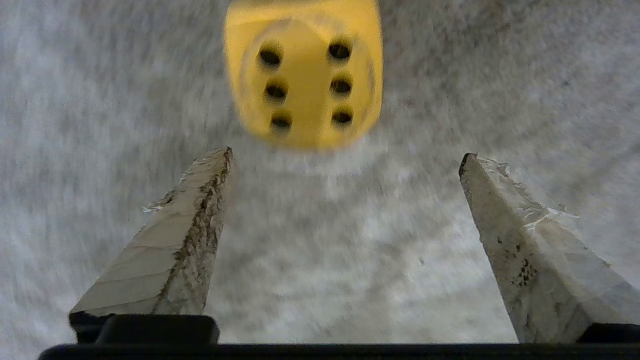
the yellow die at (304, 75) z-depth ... 10.5 cm.
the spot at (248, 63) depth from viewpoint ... 10.3 cm.
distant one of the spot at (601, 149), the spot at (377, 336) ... The spot at (377, 336).
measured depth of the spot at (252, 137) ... 17.9 cm.
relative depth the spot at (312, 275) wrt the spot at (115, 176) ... 5.9 cm.
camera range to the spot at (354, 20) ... 10.1 cm.
